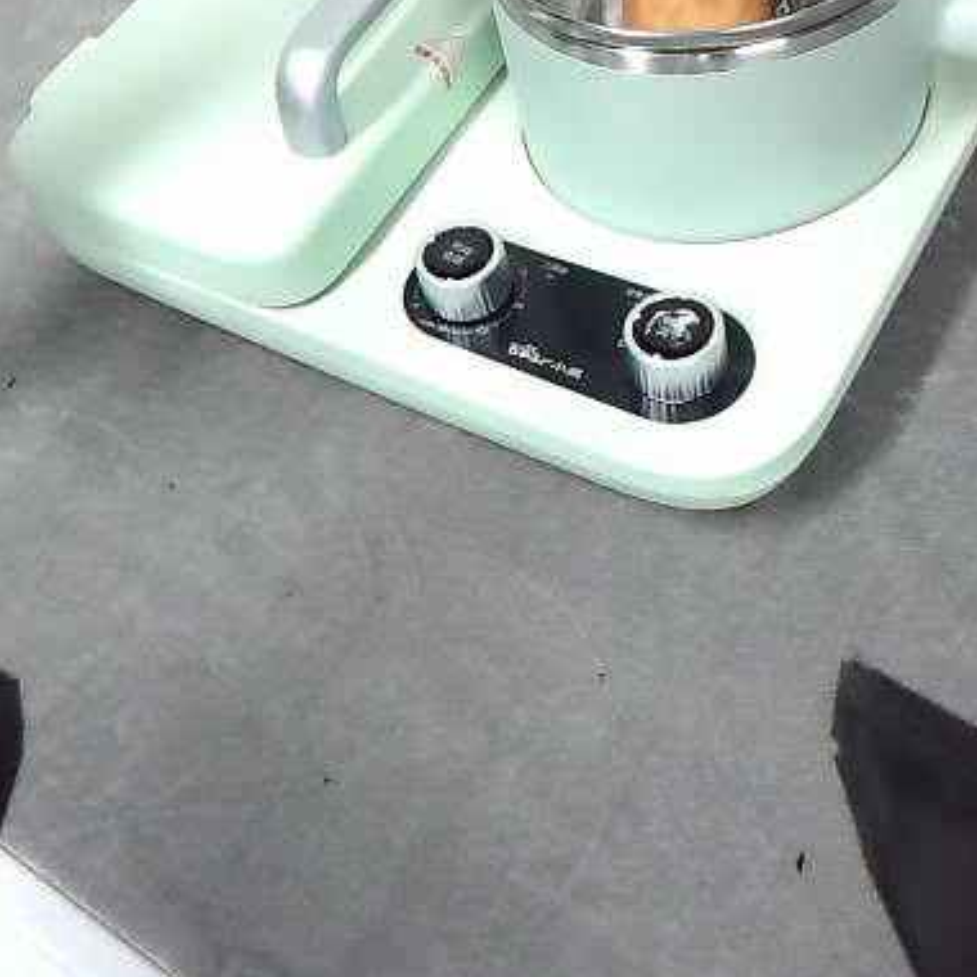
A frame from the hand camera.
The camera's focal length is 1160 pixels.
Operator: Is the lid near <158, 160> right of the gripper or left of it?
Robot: left
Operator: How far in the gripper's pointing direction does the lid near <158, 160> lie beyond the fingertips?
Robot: roughly 364 mm
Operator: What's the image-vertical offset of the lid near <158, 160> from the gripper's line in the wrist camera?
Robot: 5 mm up
